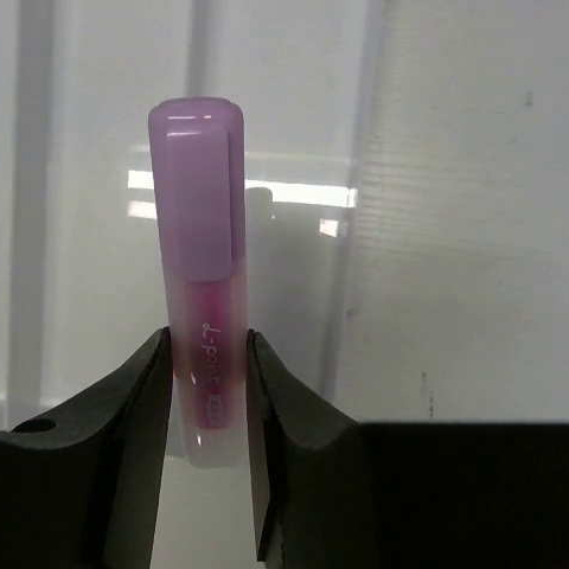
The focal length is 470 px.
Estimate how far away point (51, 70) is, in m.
0.24
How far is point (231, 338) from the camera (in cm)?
14.1
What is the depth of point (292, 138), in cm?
22.9
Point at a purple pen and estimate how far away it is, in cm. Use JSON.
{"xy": [195, 133], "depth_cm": 11.6}
